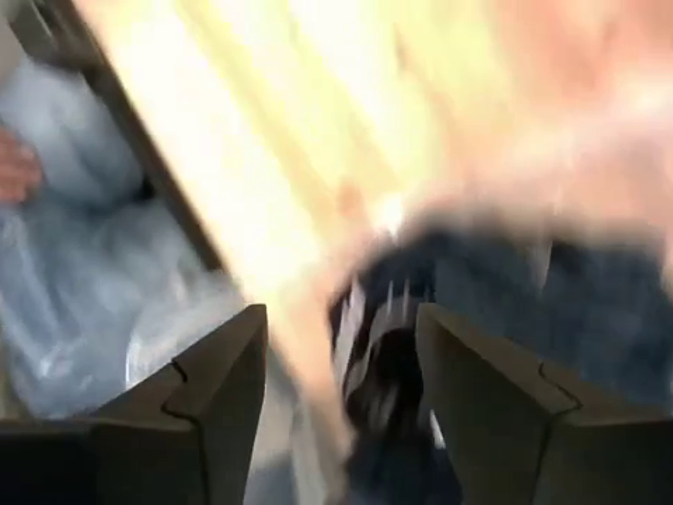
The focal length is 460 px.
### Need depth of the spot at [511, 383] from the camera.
6.7 cm

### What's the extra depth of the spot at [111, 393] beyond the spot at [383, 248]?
25.2 cm

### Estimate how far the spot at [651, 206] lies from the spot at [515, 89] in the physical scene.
12.1 cm

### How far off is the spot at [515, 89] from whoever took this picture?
29.8 cm

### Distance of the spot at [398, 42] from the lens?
30.3 cm

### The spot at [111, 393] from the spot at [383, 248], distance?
44.7 cm

